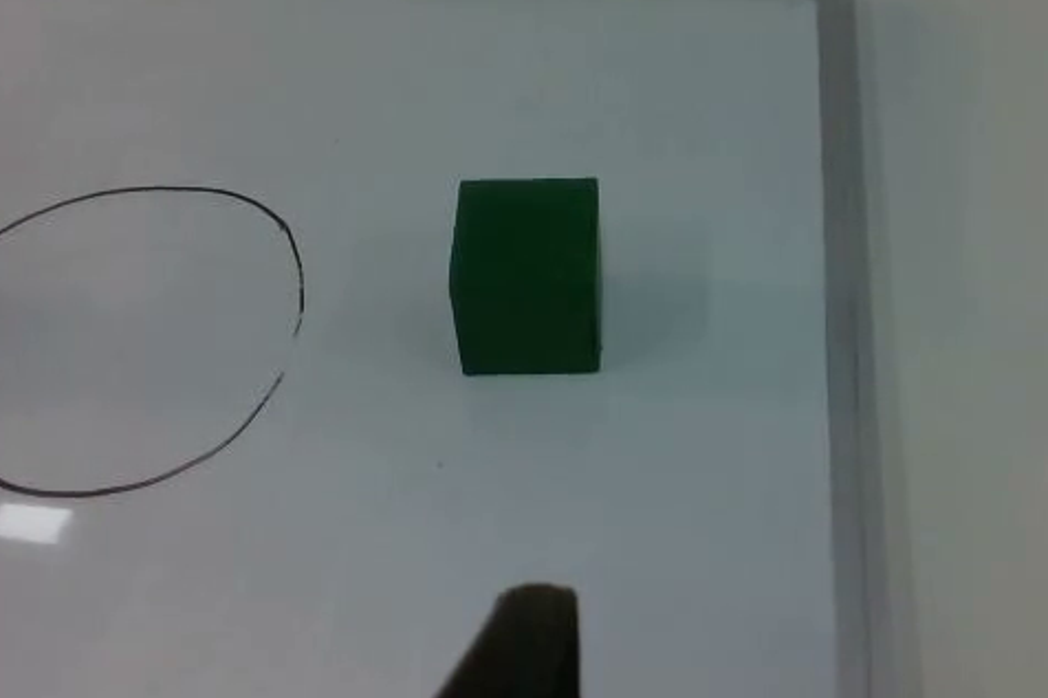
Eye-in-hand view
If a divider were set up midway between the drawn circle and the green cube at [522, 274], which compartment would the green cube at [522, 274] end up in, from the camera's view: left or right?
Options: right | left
right
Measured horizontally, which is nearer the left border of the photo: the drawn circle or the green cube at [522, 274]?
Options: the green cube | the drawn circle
the drawn circle
